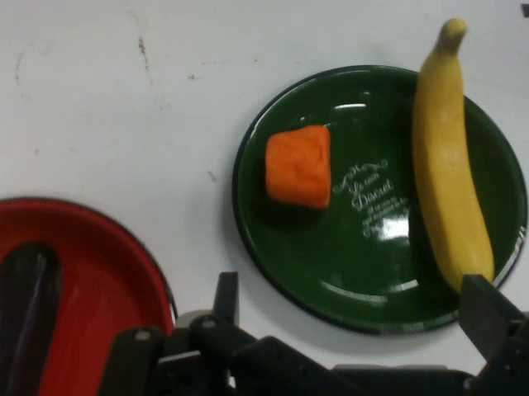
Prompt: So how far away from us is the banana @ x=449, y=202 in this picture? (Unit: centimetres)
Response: 36.3cm

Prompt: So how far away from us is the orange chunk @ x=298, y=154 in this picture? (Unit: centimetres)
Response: 36.9cm

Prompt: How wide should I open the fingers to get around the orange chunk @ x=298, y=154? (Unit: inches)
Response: 1.9in

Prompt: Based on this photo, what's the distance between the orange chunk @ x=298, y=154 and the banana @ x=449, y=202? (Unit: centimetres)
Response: 11.4cm

